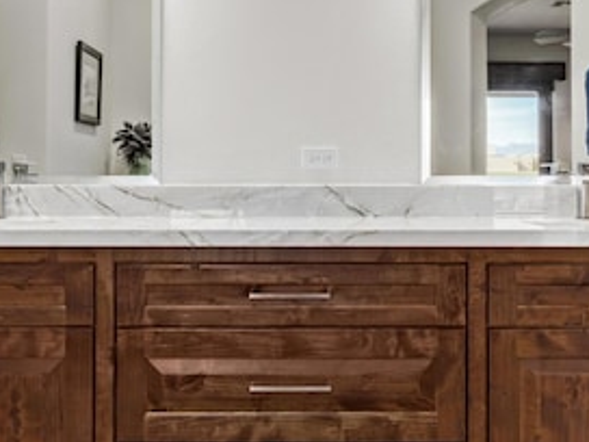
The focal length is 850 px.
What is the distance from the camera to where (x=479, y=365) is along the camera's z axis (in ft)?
6.46

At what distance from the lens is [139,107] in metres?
2.55

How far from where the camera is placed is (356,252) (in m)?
1.96

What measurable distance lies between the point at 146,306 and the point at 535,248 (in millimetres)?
899

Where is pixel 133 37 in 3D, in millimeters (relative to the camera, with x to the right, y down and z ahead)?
(-485, -550, 2538)

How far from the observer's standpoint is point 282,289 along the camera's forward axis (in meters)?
1.97

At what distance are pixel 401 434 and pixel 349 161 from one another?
2.94ft

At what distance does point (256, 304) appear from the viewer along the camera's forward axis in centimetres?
197

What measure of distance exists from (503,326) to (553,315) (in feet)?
0.38

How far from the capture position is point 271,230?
195cm

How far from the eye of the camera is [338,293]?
1972mm

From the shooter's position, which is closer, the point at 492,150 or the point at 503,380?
the point at 503,380

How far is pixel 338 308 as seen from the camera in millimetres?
1967

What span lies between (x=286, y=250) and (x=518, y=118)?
3.26ft

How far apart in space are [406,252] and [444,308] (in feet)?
0.51

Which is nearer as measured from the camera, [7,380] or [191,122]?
[7,380]

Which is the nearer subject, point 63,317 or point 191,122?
point 63,317

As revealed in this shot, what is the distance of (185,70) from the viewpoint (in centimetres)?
255

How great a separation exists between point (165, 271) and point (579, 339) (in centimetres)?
96

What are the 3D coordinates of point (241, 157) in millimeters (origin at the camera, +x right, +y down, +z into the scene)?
(-161, -194, 2569)

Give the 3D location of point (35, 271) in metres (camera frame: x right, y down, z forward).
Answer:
(-0.59, 0.11, 1.95)
